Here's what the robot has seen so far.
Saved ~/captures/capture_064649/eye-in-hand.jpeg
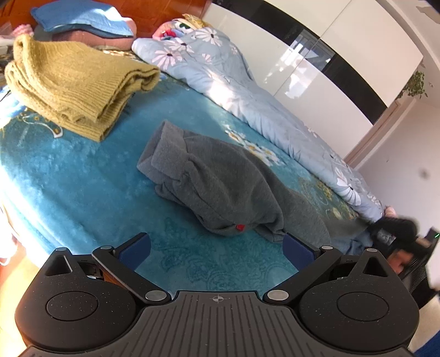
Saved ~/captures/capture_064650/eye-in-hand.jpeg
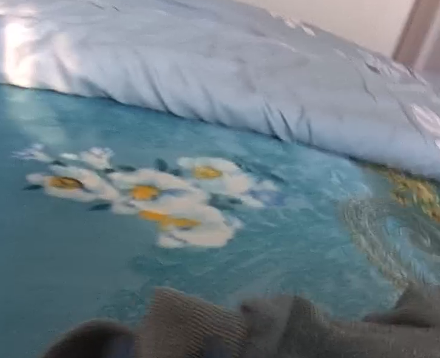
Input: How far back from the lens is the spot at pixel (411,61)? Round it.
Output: 337 cm
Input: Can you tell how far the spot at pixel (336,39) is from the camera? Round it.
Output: 140 cm
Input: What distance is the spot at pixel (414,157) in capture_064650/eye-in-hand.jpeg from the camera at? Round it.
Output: 57 cm
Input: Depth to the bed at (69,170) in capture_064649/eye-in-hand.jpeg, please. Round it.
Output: 20 cm
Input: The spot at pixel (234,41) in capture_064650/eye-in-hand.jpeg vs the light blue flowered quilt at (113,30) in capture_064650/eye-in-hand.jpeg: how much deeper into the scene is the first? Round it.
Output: 16 cm
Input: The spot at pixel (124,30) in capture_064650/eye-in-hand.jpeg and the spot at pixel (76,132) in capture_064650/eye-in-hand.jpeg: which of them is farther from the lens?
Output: The spot at pixel (124,30) in capture_064650/eye-in-hand.jpeg
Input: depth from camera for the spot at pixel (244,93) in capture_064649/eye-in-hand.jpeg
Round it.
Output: 87 cm
